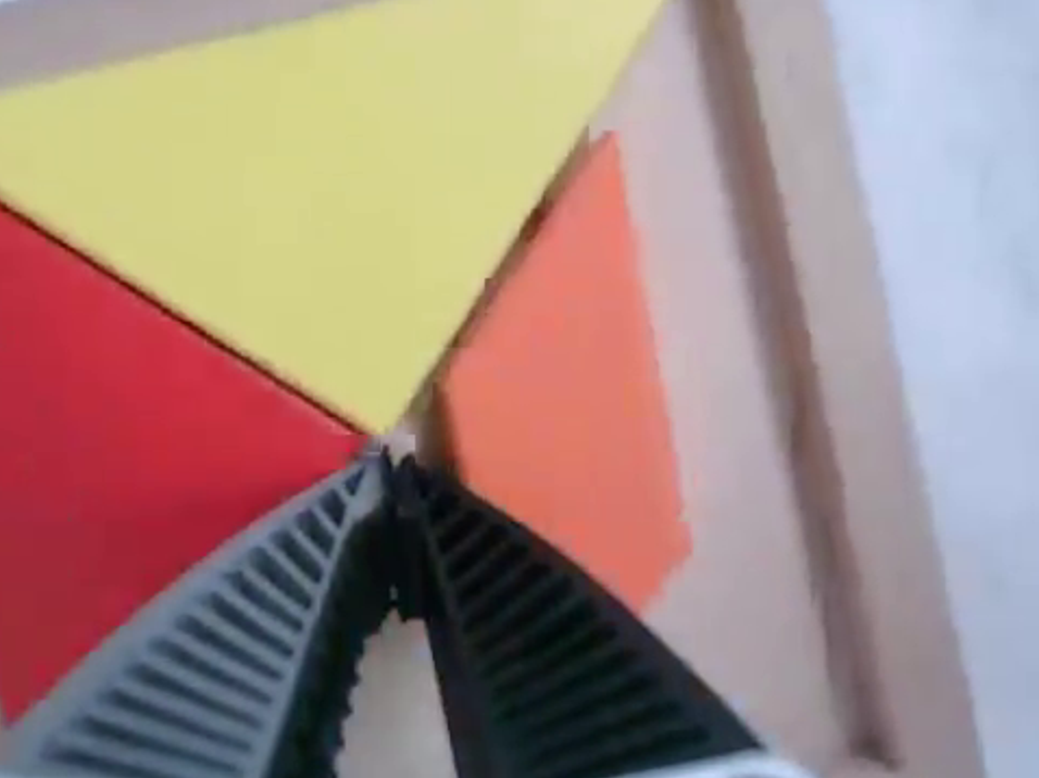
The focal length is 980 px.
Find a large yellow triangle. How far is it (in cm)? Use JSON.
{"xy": [318, 164], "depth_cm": 11.6}
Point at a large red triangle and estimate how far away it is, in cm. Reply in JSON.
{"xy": [59, 377], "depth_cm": 11.8}
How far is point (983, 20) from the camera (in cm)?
11.7
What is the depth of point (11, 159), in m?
0.117
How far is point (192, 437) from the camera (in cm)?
11.7
